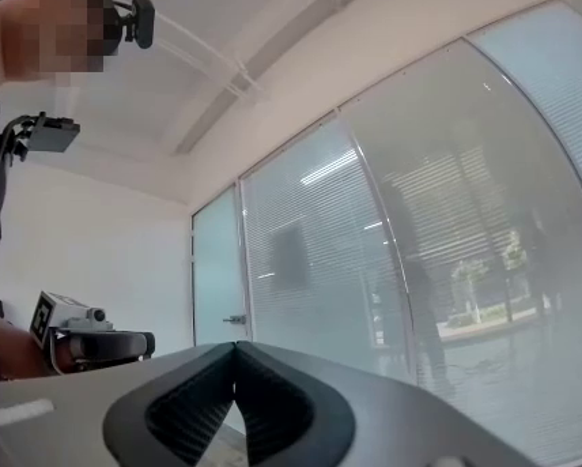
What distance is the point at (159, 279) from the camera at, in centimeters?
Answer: The point at (159, 279) sits about 176.7 cm away.
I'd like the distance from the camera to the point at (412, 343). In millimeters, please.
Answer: Close to 866 mm.
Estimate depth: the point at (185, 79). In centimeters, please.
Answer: Approximately 173.3 cm.
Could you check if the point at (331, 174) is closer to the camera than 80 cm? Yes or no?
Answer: no
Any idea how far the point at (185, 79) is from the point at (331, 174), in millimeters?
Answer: I get 1897 mm.
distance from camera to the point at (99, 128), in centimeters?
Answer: The depth is 169.0 cm.
